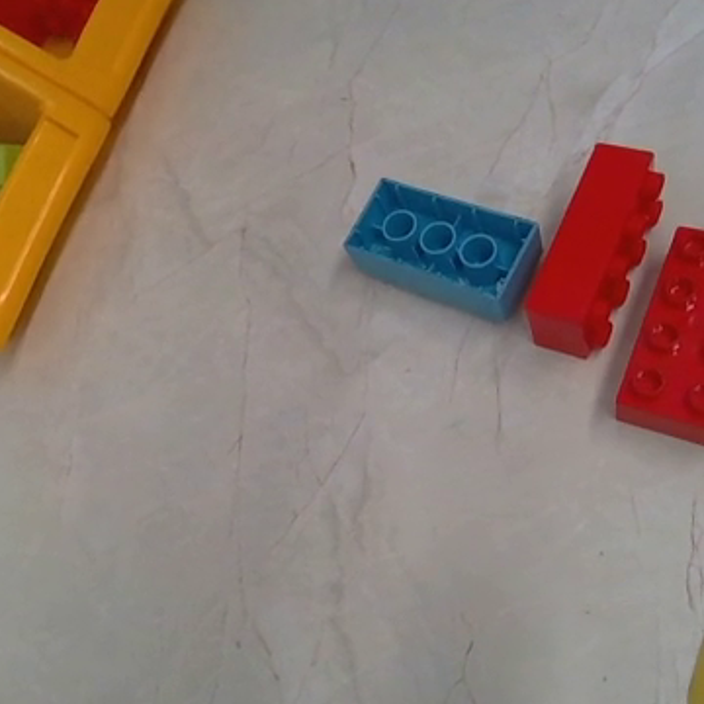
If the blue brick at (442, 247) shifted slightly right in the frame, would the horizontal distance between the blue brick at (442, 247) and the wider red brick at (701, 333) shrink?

Yes.

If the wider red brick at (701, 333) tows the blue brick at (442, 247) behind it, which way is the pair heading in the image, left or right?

Right.

